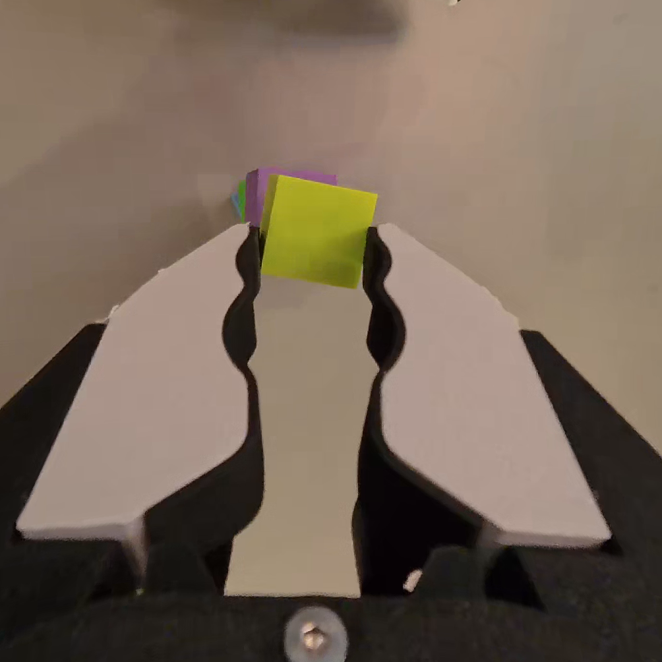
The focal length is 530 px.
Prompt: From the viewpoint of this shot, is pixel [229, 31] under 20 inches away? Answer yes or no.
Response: Yes

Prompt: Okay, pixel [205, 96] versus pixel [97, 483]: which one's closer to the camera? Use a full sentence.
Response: Looking at pixel [205, 96] and pixel [97, 483], the camera sits closer to pixel [97, 483].

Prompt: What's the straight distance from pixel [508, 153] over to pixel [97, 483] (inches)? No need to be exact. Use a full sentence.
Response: The estimated distance from pixel [97, 483] to pixel [508, 153] is 10 inches.

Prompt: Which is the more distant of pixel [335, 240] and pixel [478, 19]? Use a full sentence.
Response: Of the pair pixel [335, 240] and pixel [478, 19], the one farther out is pixel [478, 19].

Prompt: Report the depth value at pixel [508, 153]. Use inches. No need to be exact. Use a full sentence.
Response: Pixel [508, 153] has a depth from the camera of 10 inches.

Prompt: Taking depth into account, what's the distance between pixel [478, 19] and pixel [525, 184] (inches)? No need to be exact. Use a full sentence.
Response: The segment joining pixel [478, 19] and pixel [525, 184] has a length of 3 inches.

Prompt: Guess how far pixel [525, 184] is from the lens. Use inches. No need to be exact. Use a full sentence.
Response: Looking through the camera, pixel [525, 184] is about 10 inches away.

